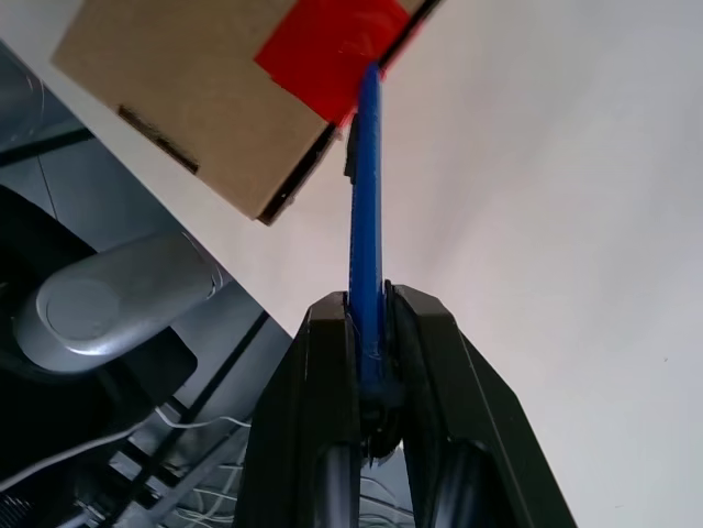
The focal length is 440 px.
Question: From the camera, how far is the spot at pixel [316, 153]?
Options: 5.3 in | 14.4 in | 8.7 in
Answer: 5.3 in

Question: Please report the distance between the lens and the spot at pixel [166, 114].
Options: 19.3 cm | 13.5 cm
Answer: 13.5 cm

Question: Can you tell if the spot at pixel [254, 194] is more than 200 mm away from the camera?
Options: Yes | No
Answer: No

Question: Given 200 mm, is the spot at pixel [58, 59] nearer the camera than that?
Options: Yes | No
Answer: Yes

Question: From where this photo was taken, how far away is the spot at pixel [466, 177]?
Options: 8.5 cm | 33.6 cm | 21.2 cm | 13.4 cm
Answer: 21.2 cm

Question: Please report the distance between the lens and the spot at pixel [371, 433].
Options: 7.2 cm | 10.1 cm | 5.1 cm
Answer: 7.2 cm

